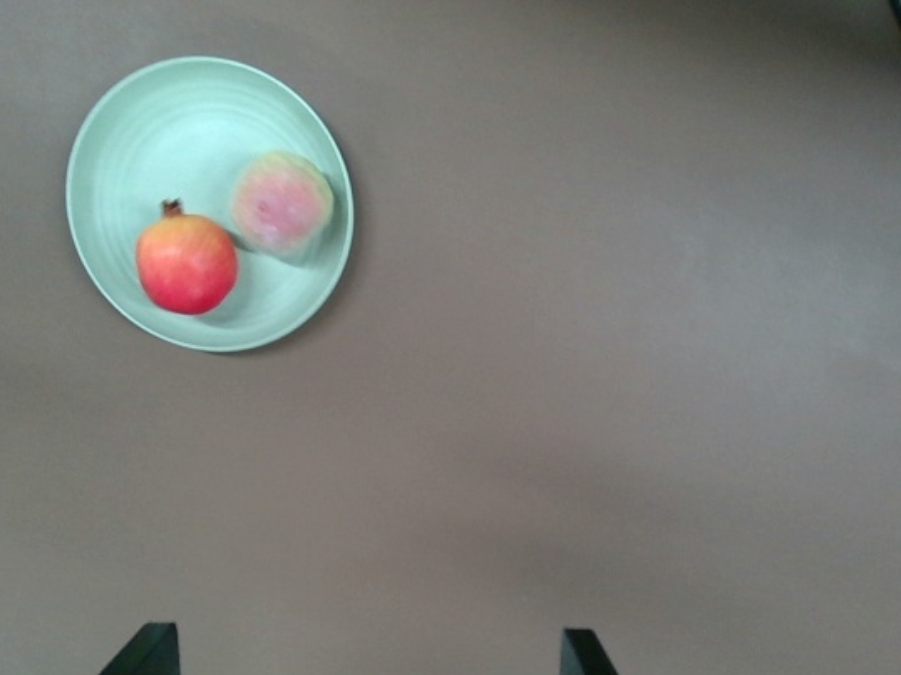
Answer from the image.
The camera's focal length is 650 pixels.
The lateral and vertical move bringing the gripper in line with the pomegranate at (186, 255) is fourteen centimetres left and thirteen centimetres up.
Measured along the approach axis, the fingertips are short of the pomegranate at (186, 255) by twenty-nine centimetres.
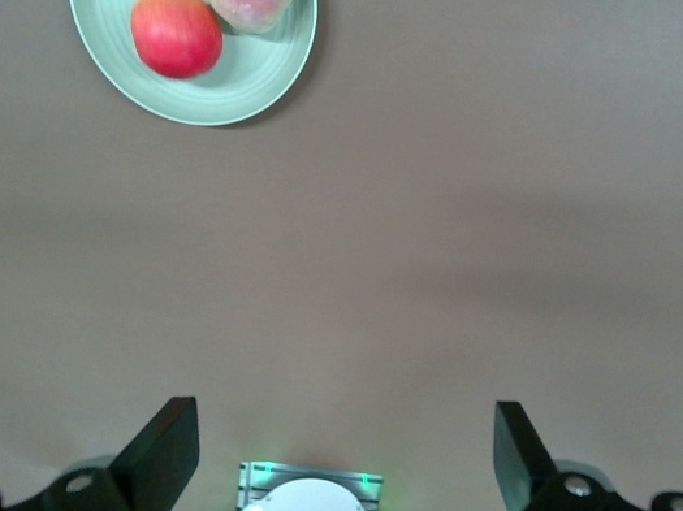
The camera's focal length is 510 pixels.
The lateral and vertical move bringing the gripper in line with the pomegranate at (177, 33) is fifteen centimetres left and eighteen centimetres up.
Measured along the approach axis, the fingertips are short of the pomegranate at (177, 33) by twenty-four centimetres.
